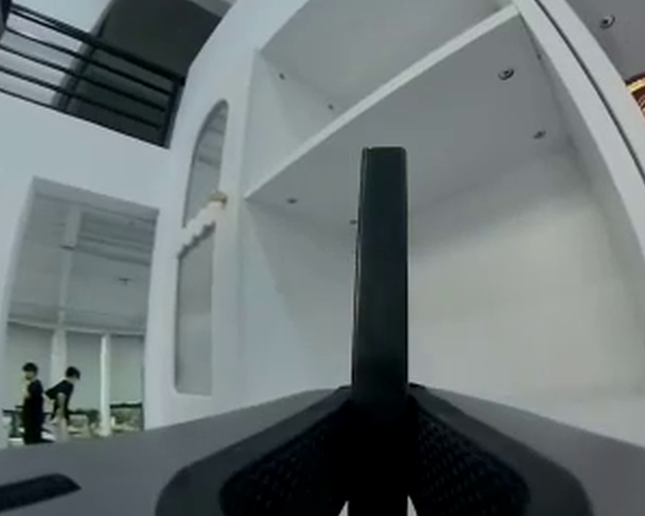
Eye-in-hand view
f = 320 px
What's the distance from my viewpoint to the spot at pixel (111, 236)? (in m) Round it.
Estimated at 2.61 metres.
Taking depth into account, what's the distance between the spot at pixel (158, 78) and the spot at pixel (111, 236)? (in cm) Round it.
I get 137 centimetres.
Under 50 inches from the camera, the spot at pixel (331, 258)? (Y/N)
Y
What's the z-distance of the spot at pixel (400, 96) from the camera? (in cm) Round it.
Maybe 28 centimetres.
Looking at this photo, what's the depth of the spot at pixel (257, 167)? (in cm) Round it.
I'd estimate 48 centimetres.
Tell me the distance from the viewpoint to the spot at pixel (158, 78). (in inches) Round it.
I'd say 98 inches.
